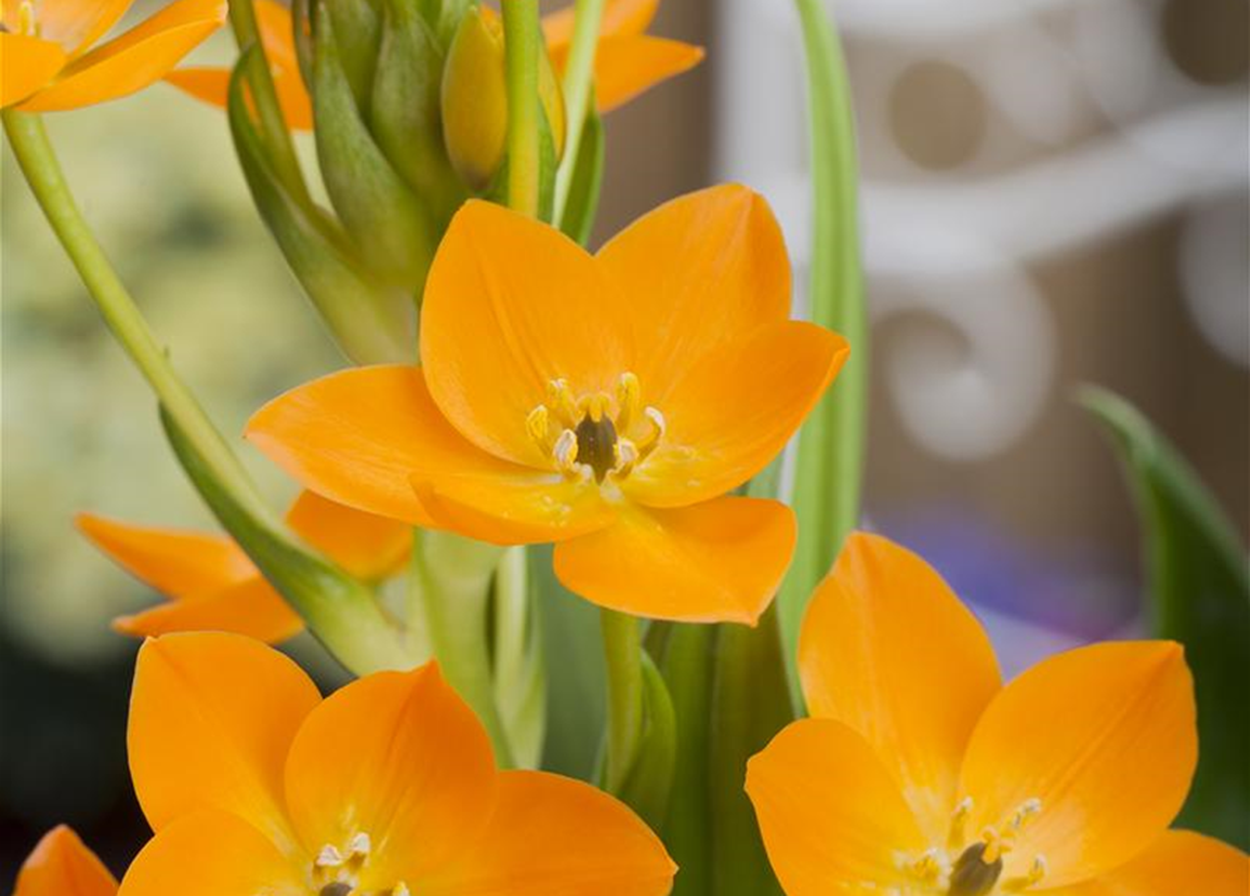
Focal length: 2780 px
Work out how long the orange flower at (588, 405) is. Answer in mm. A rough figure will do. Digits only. 46
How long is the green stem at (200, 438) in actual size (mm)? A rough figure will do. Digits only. 56
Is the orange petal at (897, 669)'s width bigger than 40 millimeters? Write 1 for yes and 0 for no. 0
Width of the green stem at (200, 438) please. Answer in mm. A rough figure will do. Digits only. 4
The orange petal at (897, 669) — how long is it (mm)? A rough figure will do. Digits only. 25
